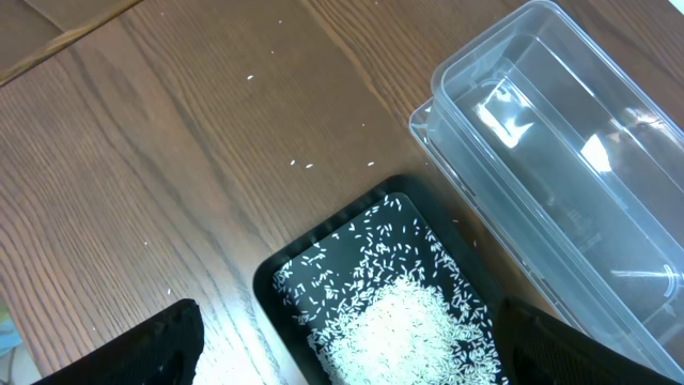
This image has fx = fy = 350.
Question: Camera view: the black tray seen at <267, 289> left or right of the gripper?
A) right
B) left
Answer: B) left

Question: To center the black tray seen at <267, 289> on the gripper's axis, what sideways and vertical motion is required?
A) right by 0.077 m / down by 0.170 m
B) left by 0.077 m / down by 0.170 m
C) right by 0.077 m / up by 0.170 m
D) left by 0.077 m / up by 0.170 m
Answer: B) left by 0.077 m / down by 0.170 m

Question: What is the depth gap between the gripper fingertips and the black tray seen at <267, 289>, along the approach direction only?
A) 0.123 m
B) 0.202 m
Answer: B) 0.202 m

